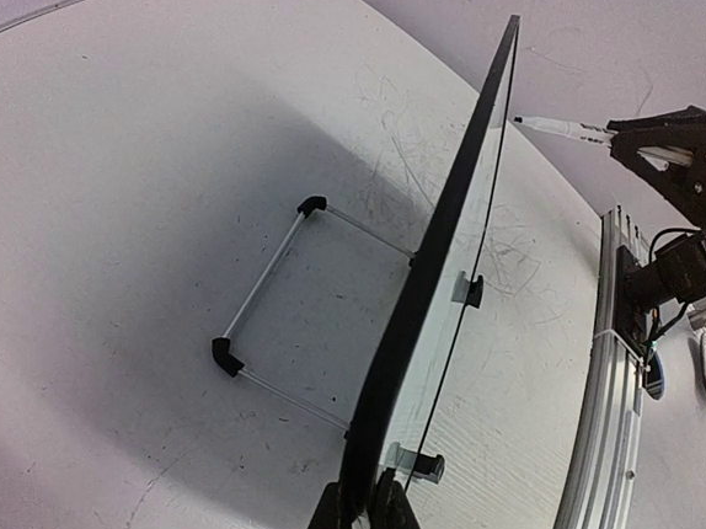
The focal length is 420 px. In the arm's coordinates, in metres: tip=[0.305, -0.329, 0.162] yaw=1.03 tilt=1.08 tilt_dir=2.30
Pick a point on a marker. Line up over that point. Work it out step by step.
Marker: at (578, 131)
Where the gripper would land: (236, 501)
Error right in the picture ≈ 0.128 m
Error up in the picture ≈ 0.187 m
Picture right, in the arm's axes = (cos(yaw), sin(yaw)) = (cos(1.03), sin(1.03)) = (0.515, 0.857)
Picture up, in the arm's axes = (-sin(yaw), cos(yaw)) = (-0.857, 0.515)
Move = error right · picture right + error up · picture up = 0.128 · (0.515, 0.857) + 0.187 · (-0.857, 0.515) = (-0.094, 0.206) m
Target = tip + move = (0.305, -0.329) + (-0.094, 0.206) = (0.211, -0.123) m
Length of the move = √((-0.094)² + 0.206²) = 0.226 m
Lined up already (within 0.02 m)? 0.226 ≥ 0.02, so no
